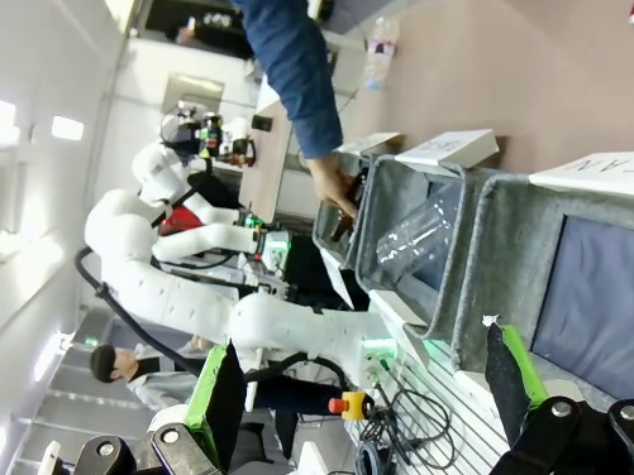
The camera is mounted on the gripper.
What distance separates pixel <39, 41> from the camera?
about 2.83 meters
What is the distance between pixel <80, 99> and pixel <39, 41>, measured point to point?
about 1.25 meters
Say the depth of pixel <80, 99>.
about 4.05 meters
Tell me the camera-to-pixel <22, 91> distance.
about 2.71 meters
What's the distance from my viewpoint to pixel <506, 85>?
about 0.58 meters
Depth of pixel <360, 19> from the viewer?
about 3.61 meters
